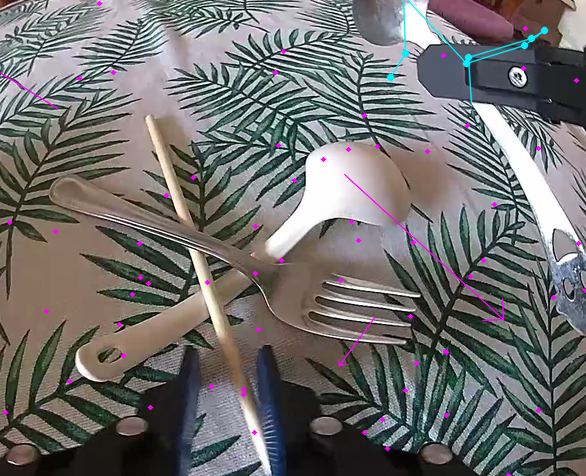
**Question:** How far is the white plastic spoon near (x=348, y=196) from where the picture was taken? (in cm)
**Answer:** 15.3 cm

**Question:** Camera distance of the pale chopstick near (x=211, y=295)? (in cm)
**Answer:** 13.6 cm

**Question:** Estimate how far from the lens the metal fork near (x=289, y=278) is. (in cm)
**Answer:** 14.6 cm

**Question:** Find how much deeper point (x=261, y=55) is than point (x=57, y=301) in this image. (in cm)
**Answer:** 12.3 cm

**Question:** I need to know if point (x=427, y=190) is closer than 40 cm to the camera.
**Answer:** Yes

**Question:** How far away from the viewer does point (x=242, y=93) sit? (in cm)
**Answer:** 21.6 cm

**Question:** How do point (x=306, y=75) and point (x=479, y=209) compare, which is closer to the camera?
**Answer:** Point (x=479, y=209)

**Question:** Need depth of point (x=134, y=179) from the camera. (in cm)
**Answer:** 16.7 cm

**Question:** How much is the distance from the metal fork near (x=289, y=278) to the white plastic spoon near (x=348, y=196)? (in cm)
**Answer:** 4.3 cm

